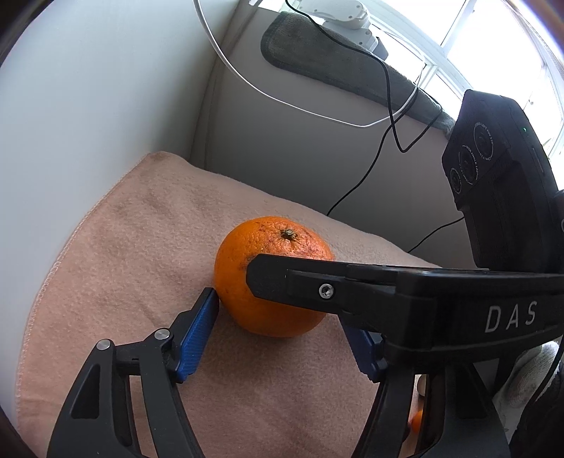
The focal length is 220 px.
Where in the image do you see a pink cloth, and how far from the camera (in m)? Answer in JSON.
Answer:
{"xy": [123, 264], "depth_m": 0.109}

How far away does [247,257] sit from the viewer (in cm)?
10.5

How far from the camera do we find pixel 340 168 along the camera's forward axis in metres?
0.33

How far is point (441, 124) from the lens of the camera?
23.6cm

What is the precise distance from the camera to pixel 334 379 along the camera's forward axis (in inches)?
4.66

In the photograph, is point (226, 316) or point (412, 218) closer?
point (226, 316)

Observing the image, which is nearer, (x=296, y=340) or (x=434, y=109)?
(x=296, y=340)

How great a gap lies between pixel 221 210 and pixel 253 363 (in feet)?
0.39

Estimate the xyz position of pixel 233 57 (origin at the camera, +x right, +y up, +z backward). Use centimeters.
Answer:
(-6.0, 24.2, -21.9)

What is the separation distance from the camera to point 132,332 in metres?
0.09

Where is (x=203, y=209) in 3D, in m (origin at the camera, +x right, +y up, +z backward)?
(-0.059, 0.019, -0.165)

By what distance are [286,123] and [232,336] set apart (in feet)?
0.93

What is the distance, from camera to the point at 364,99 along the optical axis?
24.4 centimetres

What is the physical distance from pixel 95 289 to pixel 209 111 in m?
0.29

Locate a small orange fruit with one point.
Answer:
[417,421]

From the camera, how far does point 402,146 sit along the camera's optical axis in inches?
11.16

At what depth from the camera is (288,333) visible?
107 mm

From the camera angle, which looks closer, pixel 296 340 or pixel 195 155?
pixel 296 340

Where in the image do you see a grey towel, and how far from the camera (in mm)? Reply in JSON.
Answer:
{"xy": [335, 60], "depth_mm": 210}

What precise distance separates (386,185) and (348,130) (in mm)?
122
